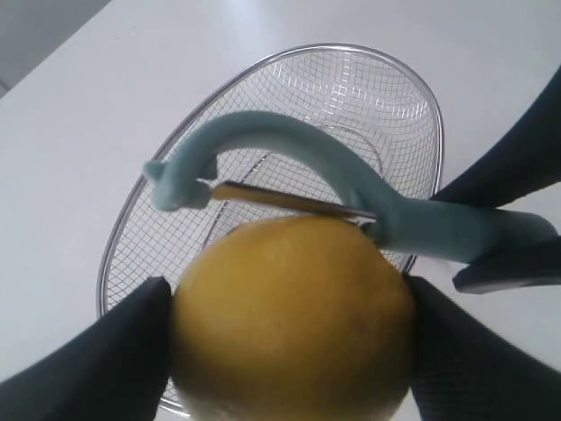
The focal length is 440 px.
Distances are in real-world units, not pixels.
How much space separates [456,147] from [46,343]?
38.4 centimetres

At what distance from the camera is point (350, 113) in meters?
0.384

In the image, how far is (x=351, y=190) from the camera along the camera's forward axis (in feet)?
0.397

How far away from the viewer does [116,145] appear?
462 mm

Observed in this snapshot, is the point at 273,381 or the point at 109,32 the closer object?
the point at 273,381

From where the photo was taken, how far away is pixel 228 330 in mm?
92

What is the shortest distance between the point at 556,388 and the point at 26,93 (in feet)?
1.959

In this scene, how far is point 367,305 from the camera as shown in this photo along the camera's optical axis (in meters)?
0.097

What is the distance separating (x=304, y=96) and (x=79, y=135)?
0.258m

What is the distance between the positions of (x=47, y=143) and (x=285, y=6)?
0.996 ft

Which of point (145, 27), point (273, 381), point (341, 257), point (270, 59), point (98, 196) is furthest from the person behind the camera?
point (145, 27)

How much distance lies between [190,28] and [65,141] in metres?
0.187

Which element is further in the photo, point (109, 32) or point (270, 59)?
point (109, 32)

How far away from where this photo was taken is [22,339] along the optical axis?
1.289 feet

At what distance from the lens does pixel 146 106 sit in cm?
46.8

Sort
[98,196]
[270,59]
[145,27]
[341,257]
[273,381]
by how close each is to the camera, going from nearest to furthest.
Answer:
[273,381]
[341,257]
[270,59]
[98,196]
[145,27]

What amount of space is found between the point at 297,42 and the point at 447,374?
420 millimetres

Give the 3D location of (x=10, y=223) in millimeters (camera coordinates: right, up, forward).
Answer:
(-277, -13, 461)

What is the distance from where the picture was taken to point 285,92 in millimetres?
384

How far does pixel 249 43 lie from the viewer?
1.542 ft

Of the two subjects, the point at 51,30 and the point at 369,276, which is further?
the point at 51,30

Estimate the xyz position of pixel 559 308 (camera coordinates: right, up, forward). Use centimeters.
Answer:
(18.7, -6.5, 30.5)

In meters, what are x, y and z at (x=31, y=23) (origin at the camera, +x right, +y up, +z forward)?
(-0.319, 0.239, 0.564)
